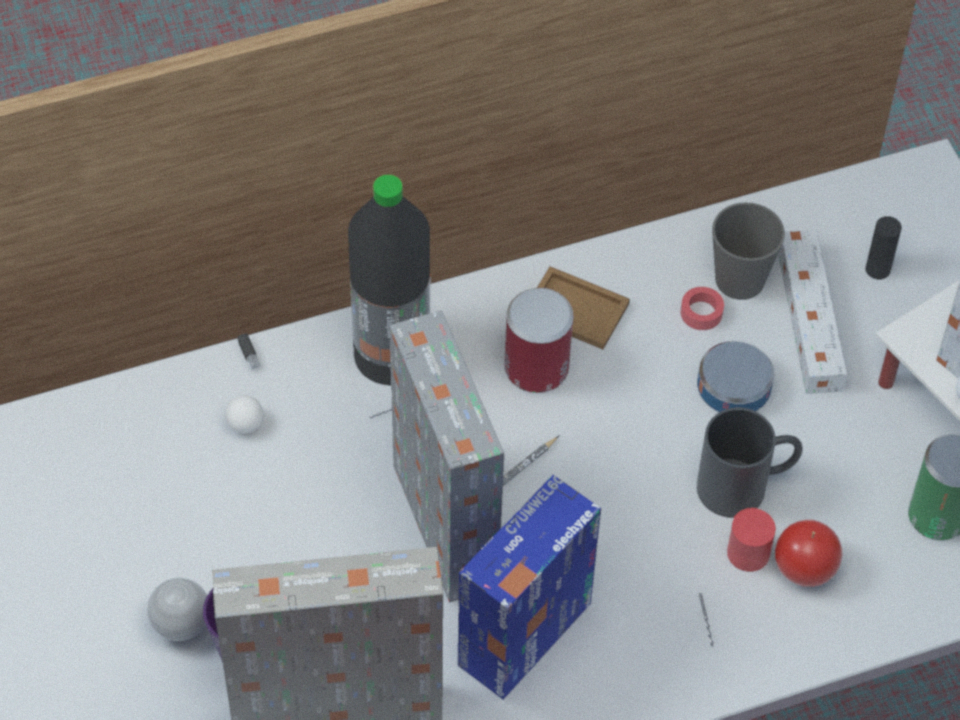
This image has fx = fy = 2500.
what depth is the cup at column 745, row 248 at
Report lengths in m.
Approx. 2.92 metres.
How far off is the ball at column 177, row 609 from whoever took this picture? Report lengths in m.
Approx. 2.60 metres.
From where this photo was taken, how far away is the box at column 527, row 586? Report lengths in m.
Approx. 2.46 metres.
